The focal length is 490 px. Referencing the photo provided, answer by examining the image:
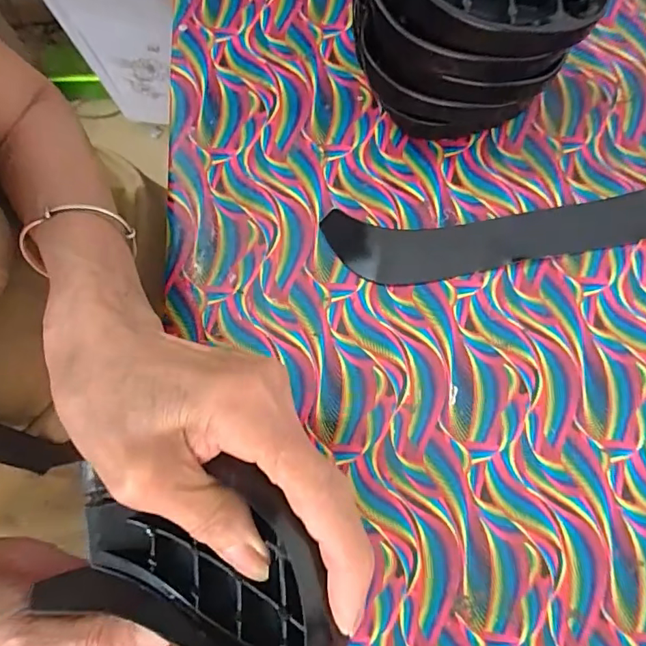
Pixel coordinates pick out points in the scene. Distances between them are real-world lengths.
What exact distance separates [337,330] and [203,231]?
112 mm

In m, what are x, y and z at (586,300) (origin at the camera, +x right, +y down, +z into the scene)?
(0.169, -0.017, 0.322)

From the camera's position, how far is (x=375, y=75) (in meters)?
0.283

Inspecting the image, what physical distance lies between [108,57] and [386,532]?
0.927m

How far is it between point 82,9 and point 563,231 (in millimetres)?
824

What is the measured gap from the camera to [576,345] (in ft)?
1.043

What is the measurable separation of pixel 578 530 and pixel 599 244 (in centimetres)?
17.6

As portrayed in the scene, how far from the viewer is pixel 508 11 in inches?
9.38

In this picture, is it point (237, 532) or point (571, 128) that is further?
point (571, 128)

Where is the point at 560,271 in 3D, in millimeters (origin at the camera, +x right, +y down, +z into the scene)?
(154, -35, 323)

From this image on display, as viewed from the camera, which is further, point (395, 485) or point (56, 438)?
point (56, 438)

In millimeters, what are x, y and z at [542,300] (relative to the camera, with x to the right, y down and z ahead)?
(141, -16, 321)

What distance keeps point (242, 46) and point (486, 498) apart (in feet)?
1.143

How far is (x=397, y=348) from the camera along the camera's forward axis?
1.034 ft

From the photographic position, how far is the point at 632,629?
29.0cm

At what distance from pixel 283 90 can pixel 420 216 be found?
136mm

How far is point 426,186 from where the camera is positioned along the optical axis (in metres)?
0.332

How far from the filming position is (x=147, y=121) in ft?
3.465

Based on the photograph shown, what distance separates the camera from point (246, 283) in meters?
0.320

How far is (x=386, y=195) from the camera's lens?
1.083 ft

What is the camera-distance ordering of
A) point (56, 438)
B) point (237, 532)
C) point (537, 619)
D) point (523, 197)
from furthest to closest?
point (56, 438) > point (523, 197) > point (537, 619) > point (237, 532)

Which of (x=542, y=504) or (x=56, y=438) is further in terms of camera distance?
(x=56, y=438)

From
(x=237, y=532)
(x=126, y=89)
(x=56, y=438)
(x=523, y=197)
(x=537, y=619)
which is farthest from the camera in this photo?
(x=126, y=89)
